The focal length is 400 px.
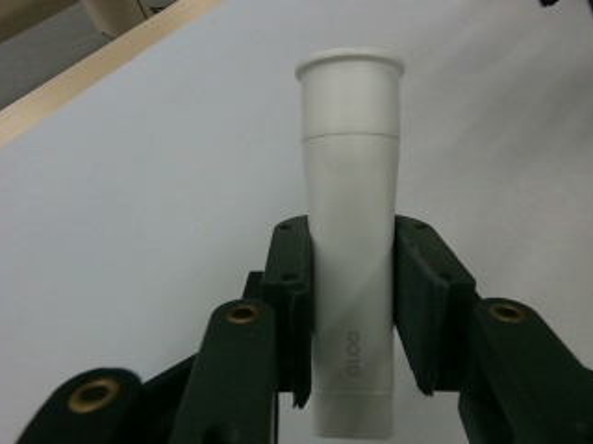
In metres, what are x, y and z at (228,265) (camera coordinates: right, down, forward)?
(-0.034, 0.022, 0.207)

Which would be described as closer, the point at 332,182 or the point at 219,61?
the point at 332,182

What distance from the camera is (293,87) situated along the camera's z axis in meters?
0.284

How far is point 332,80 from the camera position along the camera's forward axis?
0.077 meters

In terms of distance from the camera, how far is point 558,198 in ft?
0.631

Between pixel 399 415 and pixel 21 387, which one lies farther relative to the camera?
pixel 21 387

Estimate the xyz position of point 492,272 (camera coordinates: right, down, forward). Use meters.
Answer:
(0.089, 0.023, 0.177)

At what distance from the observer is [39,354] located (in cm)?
19.8

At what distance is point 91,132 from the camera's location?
0.297 m

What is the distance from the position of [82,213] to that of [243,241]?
109 mm

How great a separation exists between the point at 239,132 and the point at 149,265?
0.105 metres

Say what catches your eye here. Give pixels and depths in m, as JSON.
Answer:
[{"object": "white glue stick", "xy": [351, 230], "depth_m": 0.080}]

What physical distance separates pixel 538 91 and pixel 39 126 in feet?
1.150

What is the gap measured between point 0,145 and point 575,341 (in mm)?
411

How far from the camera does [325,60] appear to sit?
0.077m

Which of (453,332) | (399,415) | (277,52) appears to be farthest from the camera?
(277,52)

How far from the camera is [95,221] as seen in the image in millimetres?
243

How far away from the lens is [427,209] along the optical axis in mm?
203
